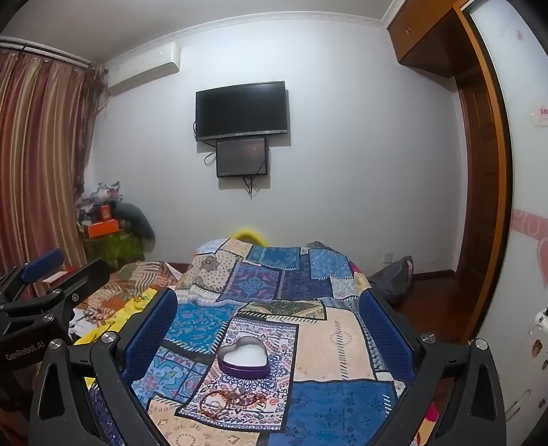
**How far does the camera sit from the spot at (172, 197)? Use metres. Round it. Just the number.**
1.77

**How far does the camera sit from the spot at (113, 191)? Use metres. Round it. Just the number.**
1.63

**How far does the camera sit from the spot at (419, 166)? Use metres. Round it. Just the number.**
1.55

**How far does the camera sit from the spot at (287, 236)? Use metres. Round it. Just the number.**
1.77

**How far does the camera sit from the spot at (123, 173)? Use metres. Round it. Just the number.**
1.76

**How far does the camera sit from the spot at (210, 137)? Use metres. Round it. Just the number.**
1.57

